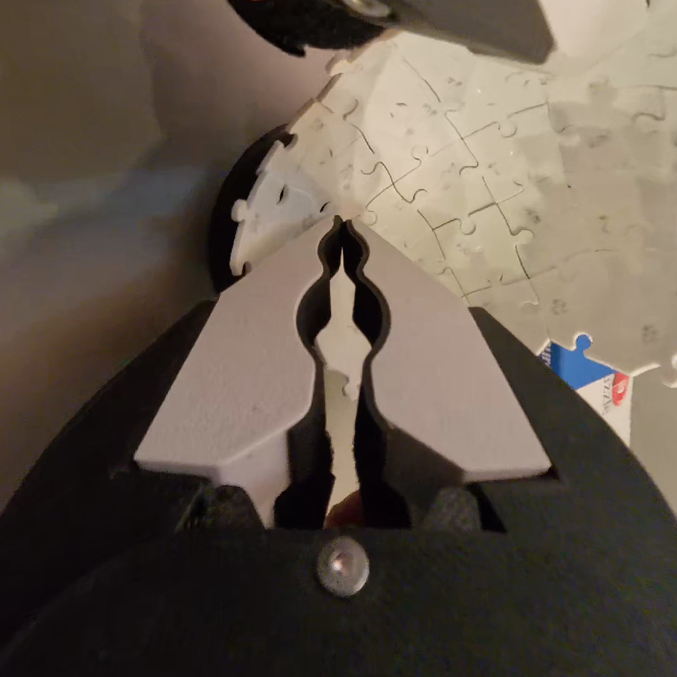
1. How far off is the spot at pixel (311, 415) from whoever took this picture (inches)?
3.0 inches
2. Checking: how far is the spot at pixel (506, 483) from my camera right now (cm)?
6.7 centimetres
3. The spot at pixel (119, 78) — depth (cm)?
10.9 centimetres
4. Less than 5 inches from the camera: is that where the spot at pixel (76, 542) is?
Yes
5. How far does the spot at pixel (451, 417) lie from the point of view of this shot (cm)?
7.4 centimetres
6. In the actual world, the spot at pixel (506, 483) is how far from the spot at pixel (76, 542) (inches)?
2.3 inches
